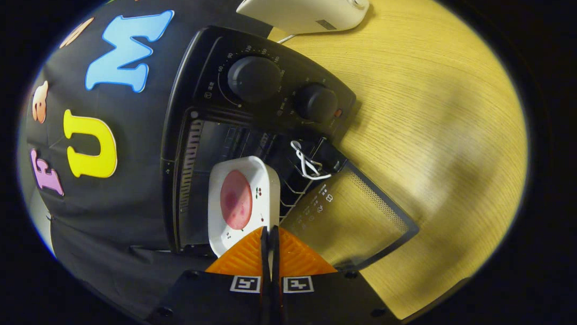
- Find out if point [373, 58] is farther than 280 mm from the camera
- No.
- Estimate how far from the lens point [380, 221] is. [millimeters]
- Roughly 160 mm.
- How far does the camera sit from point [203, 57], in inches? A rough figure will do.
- Roughly 3 in.
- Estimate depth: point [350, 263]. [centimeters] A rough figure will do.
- Roughly 17 cm.
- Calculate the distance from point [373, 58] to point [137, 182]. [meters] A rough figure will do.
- Roughly 0.85 m.
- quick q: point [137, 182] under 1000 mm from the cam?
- Yes.
